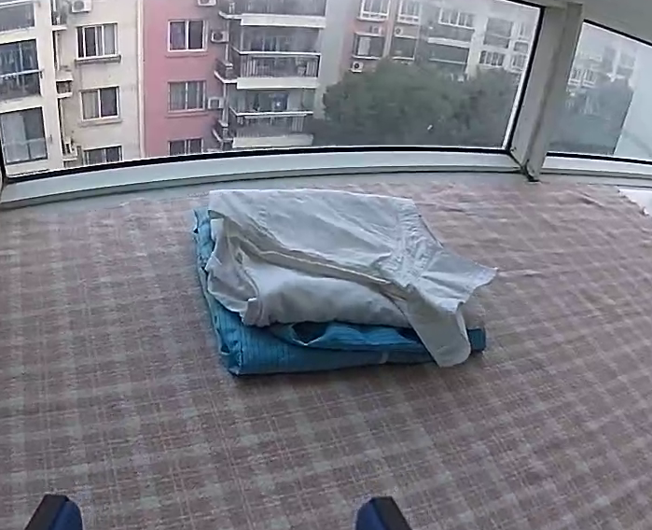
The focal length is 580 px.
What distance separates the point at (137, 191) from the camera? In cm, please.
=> 76.1 centimetres
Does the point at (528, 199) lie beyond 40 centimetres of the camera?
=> Yep
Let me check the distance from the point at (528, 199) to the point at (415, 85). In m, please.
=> 0.272 metres
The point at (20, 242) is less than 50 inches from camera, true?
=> Yep
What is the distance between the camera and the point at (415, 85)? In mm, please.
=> 916 millimetres
